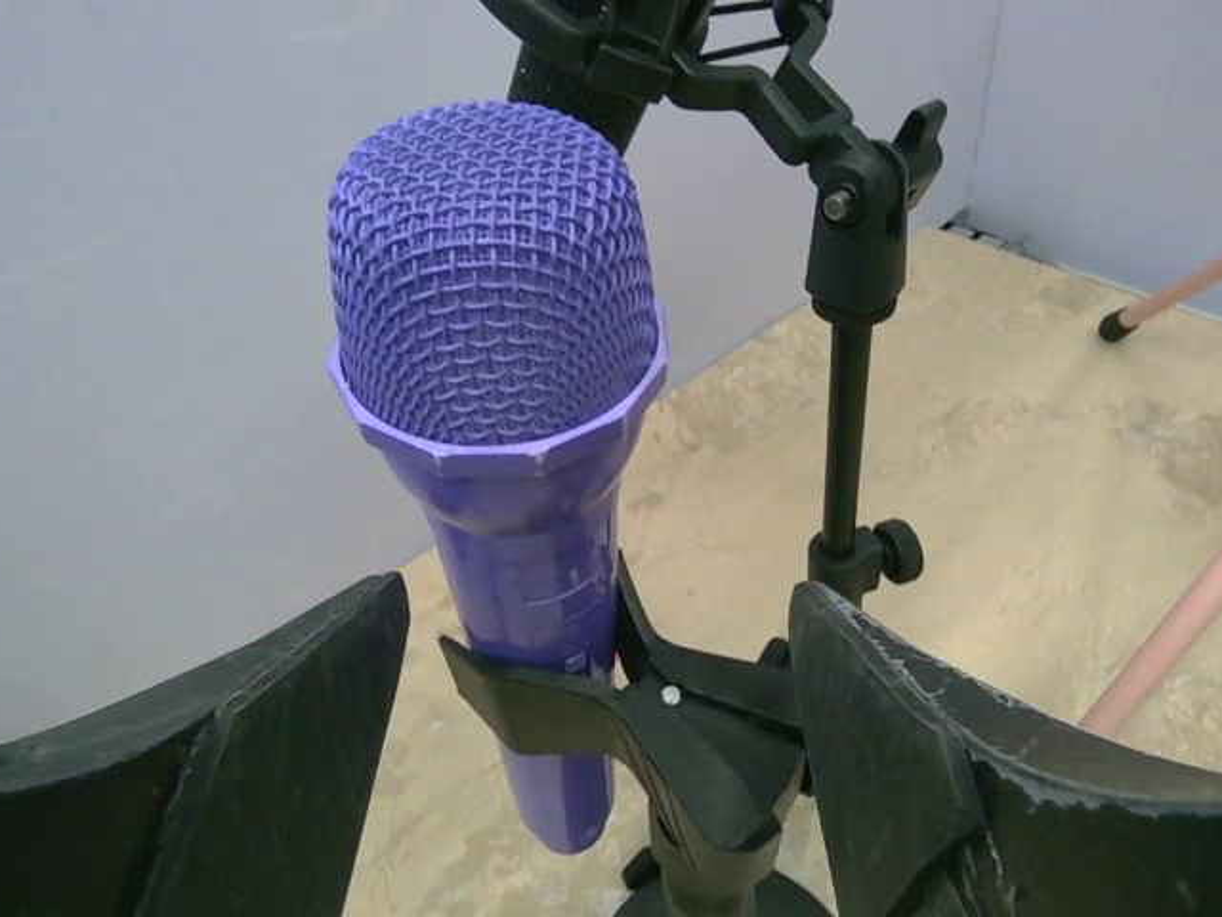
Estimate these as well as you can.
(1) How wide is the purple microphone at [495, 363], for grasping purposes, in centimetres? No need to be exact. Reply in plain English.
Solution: Width-wise, the purple microphone at [495, 363] comes in at 5 cm.
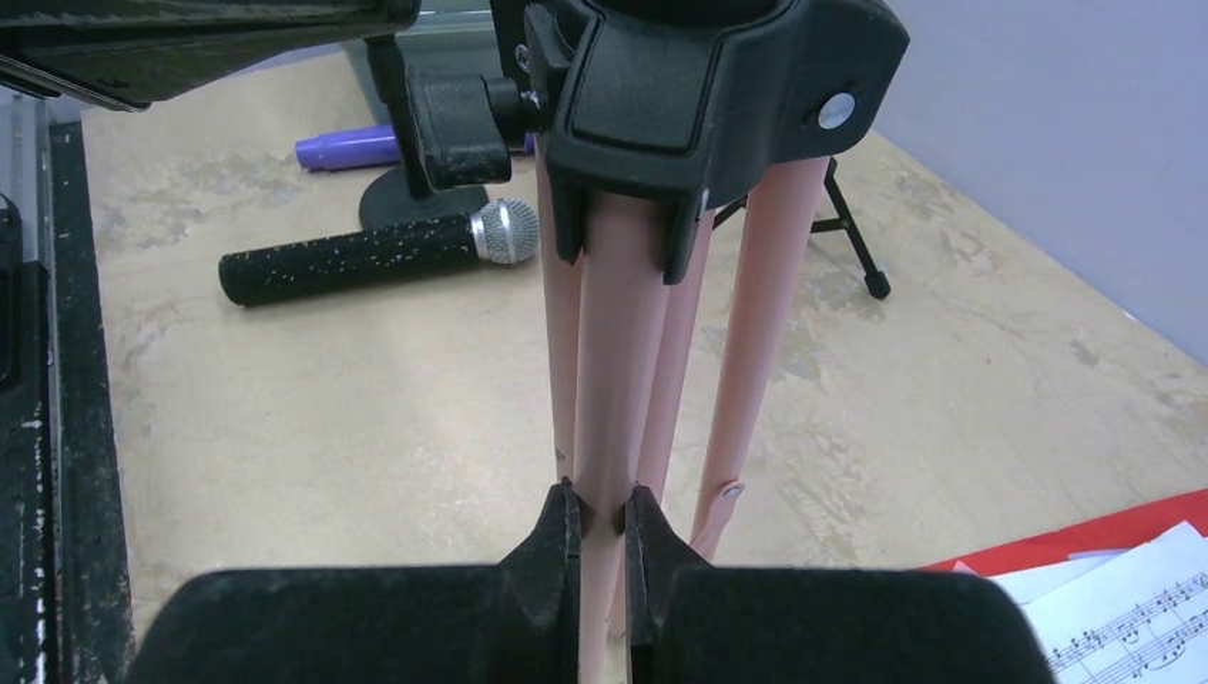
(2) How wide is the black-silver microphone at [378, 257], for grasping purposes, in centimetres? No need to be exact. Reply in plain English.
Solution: Width-wise, the black-silver microphone at [378, 257] comes in at 4 cm.
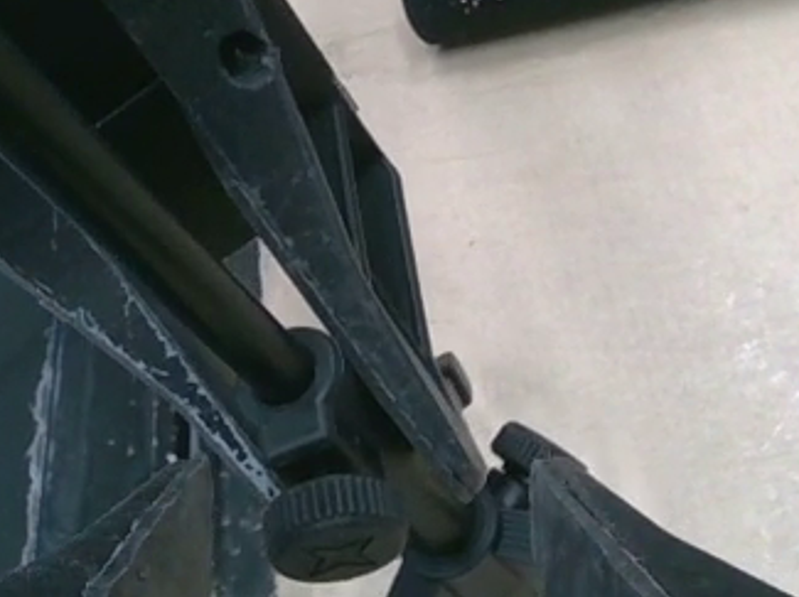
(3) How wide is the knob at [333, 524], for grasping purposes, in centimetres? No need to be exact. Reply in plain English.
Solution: Width-wise, the knob at [333, 524] comes in at 2 cm.
